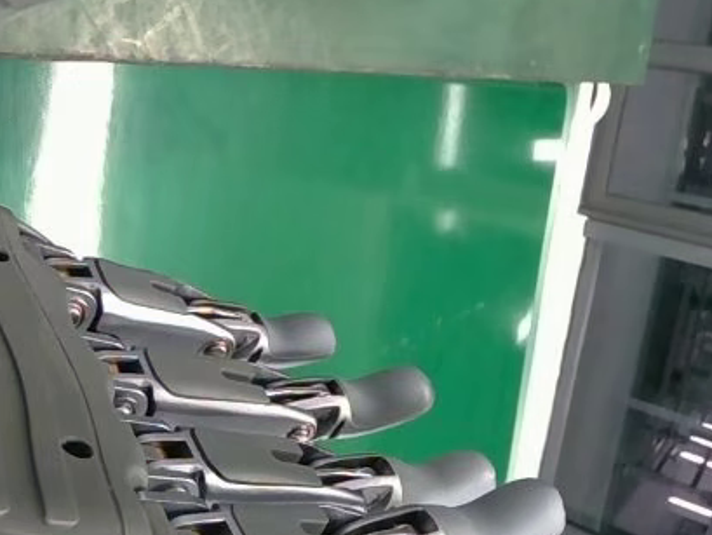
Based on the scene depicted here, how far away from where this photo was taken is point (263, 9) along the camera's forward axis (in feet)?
1.026

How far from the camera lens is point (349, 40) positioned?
36.3 cm

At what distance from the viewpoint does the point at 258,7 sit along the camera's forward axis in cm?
31.0

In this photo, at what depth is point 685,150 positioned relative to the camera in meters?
2.680

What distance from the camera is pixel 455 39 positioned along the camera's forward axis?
0.442 m

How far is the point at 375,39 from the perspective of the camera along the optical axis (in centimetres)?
37.9
